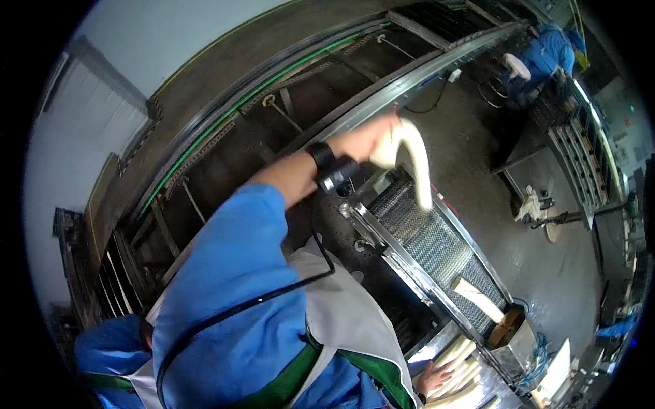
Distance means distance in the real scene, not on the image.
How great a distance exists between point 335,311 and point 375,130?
32.0 centimetres

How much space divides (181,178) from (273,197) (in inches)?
30.85

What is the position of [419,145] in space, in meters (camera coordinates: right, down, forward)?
(0.186, -0.149, 0.472)

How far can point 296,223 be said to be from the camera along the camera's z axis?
1340 millimetres

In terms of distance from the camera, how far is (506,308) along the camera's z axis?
1.848 ft

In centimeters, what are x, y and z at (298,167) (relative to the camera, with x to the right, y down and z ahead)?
(-6.9, -6.2, 32.4)

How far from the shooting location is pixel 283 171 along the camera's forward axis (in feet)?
1.033

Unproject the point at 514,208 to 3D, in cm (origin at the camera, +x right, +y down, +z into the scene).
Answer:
(157.8, 1.5, 144.7)

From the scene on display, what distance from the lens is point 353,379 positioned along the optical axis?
0.148 meters

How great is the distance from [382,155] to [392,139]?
4.0cm

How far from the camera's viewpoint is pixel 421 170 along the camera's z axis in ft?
1.708

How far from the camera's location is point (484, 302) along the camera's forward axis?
0.564 metres

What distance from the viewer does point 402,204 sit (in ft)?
2.077

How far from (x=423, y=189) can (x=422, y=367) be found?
60.0 cm

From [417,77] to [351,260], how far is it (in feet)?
3.854

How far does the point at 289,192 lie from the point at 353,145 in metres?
0.144

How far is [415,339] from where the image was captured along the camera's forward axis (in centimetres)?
75.2

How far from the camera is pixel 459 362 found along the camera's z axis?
0.509 m
